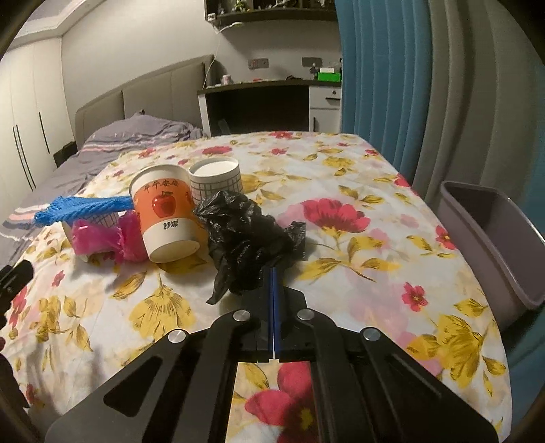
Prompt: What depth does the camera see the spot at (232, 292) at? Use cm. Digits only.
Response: 15.6

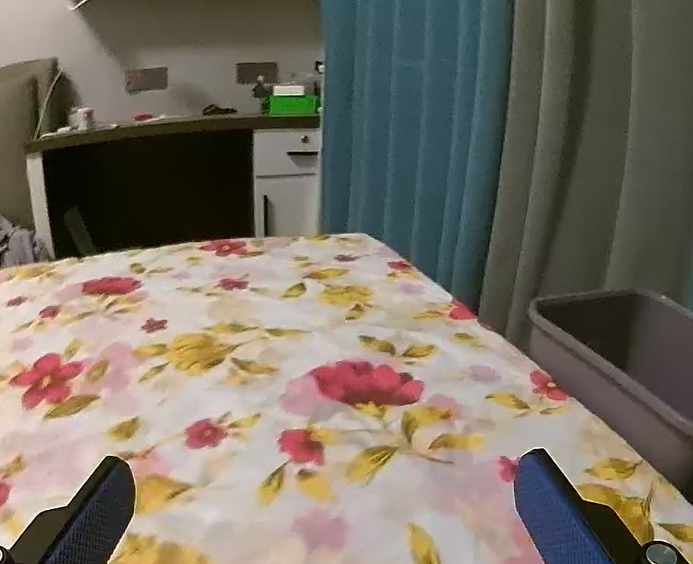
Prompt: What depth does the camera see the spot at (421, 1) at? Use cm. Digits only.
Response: 77.2

